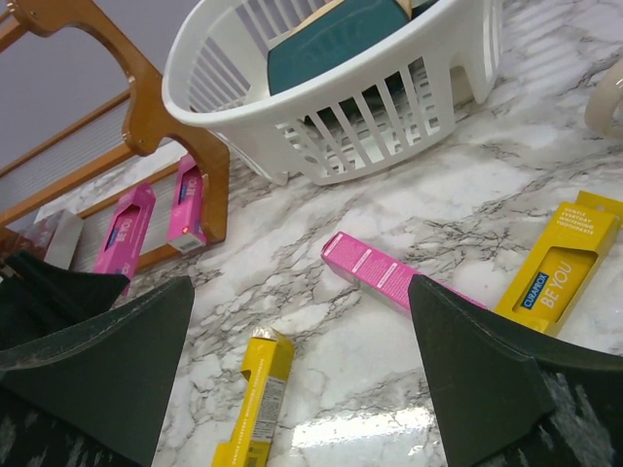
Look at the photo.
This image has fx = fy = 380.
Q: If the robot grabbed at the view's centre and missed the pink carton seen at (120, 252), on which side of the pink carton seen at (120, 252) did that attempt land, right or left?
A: right
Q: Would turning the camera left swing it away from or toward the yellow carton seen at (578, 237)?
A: away from
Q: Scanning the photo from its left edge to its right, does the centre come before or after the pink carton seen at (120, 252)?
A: after
